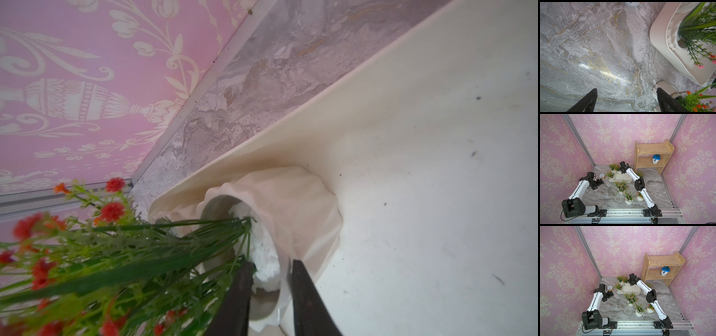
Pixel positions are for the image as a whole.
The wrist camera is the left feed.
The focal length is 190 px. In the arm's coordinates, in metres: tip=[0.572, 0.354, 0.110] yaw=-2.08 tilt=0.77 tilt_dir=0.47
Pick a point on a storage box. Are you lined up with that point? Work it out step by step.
Storage box: pixel (408, 139)
Going straight down, the gripper lands at: (274, 268)
Error right in the picture ≈ 0.049 m
Error up in the picture ≈ 0.064 m
Picture right, in the arm's axes = (cos(yaw), sin(yaw)) = (cos(-2.08), sin(-2.08)) = (-0.487, -0.873)
Picture up, in the arm's axes = (-sin(yaw), cos(yaw)) = (0.873, -0.487)
Move = error right × picture right + error up × picture up = 0.049 × (-0.487, -0.873) + 0.064 × (0.873, -0.487) = (0.032, -0.074) m
Goal = tip + move = (0.572, 0.354) + (0.032, -0.074) = (0.604, 0.280) m
Length of the move = √(0.032² + (-0.074)²) = 0.081 m
Lined up (within 0.02 m)? 0.081 ≥ 0.02, so no
